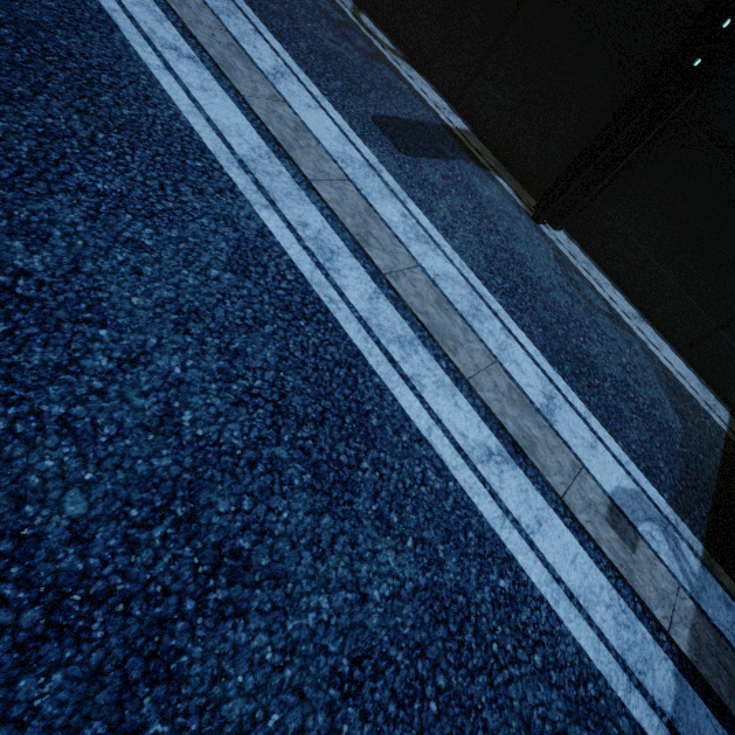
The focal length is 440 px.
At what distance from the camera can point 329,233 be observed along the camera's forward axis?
412 cm

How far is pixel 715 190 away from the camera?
19.9 feet

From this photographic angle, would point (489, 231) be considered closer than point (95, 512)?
No

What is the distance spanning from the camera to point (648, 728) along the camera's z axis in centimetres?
273

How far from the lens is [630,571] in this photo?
3441 mm

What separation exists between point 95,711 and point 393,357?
2614 millimetres

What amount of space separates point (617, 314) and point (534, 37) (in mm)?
4714

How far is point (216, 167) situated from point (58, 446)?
2.69m

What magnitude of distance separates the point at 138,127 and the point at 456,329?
10.3ft

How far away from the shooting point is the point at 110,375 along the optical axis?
7.88 ft

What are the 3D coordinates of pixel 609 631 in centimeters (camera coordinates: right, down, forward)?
(174, 189, 302)

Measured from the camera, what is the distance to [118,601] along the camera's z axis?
6.18ft

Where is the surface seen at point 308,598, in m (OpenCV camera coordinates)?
(-0.29, 1.17, 2.23)

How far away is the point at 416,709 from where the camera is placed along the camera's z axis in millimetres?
2170

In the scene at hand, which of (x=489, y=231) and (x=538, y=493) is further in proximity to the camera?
(x=489, y=231)

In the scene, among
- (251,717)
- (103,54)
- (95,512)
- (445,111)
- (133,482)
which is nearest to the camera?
(251,717)

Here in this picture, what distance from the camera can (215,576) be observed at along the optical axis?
210 centimetres

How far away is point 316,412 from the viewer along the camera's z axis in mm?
2892

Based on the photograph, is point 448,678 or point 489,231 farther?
point 489,231

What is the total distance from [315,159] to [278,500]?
367 centimetres

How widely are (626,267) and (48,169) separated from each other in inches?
300

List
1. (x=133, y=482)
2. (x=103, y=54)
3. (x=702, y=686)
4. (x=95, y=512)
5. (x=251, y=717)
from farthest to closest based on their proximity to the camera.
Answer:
1. (x=103, y=54)
2. (x=702, y=686)
3. (x=133, y=482)
4. (x=95, y=512)
5. (x=251, y=717)

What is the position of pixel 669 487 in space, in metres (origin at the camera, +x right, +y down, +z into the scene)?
(3.24, 1.29, 4.50)
